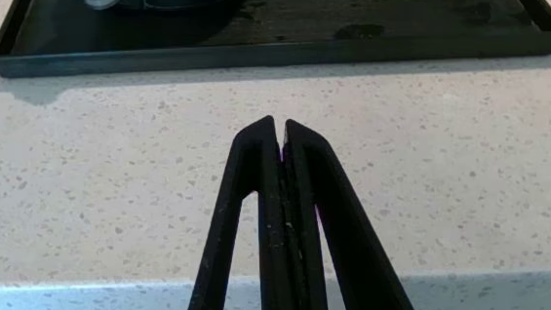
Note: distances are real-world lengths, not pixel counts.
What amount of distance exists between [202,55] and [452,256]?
197mm

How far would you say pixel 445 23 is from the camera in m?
0.44

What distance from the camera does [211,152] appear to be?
1.169ft

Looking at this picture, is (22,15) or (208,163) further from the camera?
(22,15)

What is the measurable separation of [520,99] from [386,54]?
8.4cm

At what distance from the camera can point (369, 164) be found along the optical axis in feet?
1.15

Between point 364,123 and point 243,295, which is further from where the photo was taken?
point 364,123

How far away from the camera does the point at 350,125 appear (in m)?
0.37

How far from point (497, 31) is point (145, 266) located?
284 millimetres

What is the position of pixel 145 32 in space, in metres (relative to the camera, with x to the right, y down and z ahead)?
(-0.089, -0.085, 0.436)

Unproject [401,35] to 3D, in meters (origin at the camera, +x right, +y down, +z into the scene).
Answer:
(0.083, -0.080, 0.434)

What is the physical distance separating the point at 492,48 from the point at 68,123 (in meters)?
0.27

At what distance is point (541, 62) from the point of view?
0.42m

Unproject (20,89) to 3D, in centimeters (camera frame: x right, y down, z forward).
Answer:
(-16.3, -4.3, 39.8)

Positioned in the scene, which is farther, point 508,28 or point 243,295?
point 508,28

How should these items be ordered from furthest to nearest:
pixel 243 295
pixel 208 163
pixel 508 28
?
pixel 508 28, pixel 208 163, pixel 243 295

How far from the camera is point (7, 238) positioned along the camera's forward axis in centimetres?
30.9

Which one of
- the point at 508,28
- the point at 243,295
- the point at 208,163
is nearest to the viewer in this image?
the point at 243,295

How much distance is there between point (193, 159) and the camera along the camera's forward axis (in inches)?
13.87

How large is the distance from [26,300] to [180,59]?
181 millimetres

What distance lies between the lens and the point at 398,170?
0.35 m

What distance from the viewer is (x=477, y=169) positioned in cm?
34.7

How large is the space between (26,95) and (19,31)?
0.07 m
